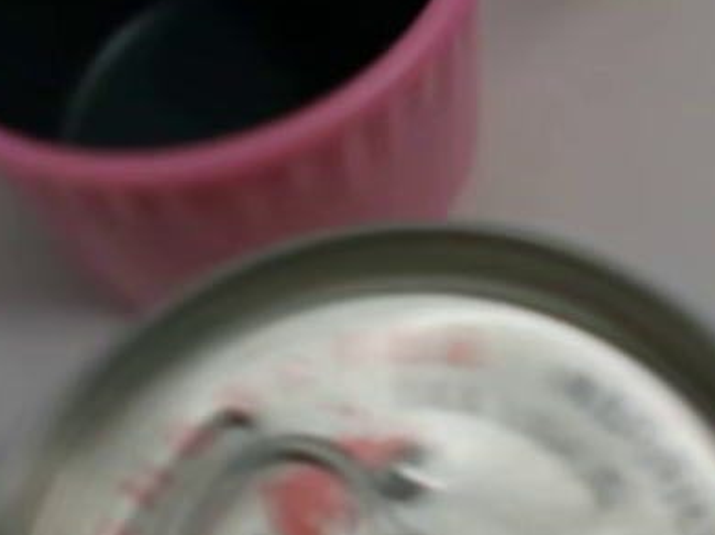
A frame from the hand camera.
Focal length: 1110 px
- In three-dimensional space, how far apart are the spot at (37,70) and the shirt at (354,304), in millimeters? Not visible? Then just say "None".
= None
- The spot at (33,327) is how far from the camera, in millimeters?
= 214
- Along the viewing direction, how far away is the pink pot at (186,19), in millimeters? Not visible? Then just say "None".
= 232
